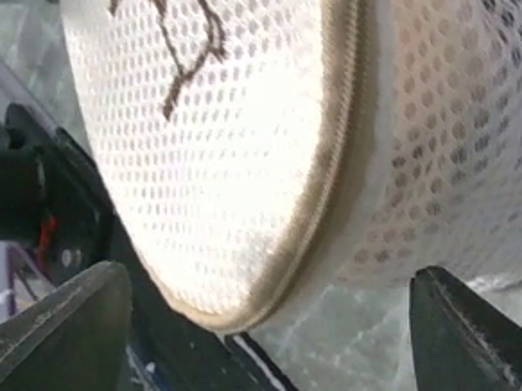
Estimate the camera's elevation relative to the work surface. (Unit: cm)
19.9 cm.
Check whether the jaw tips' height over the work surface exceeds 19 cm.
No.
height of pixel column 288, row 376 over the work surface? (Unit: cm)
0.0 cm.
